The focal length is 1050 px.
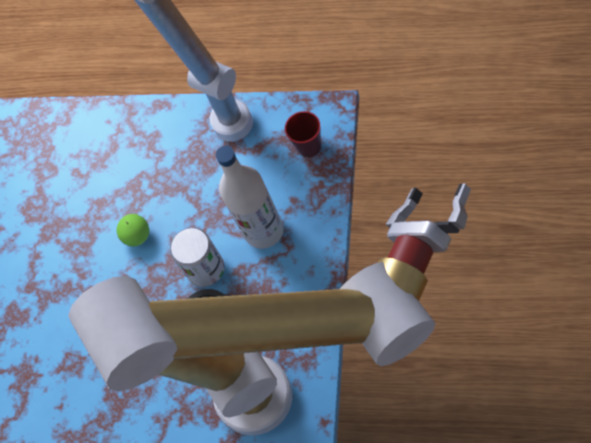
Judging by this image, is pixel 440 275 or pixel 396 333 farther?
pixel 440 275

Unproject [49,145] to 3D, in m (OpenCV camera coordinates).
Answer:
(-0.493, -0.153, 2.107)

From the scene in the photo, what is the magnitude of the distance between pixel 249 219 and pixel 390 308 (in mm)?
431

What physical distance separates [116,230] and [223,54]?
1.207 metres

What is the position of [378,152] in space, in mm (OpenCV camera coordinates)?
(222, -185, 2820)

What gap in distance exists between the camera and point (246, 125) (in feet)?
6.590

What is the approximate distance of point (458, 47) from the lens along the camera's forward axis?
291.0 centimetres

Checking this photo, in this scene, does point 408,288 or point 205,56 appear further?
point 205,56

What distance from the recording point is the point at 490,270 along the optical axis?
2626mm

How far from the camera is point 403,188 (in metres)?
2.763

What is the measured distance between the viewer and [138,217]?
6.386ft

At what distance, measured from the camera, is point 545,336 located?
2533 millimetres

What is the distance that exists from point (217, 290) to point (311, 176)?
0.278 metres

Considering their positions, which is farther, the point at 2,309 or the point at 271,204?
the point at 2,309

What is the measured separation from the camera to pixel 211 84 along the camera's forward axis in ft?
6.122

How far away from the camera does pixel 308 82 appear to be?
2950 mm

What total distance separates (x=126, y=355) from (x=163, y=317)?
8.0 cm

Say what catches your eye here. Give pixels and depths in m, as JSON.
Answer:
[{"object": "bottle", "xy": [248, 201], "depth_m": 1.759}, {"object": "cup", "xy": [304, 133], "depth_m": 1.995}]
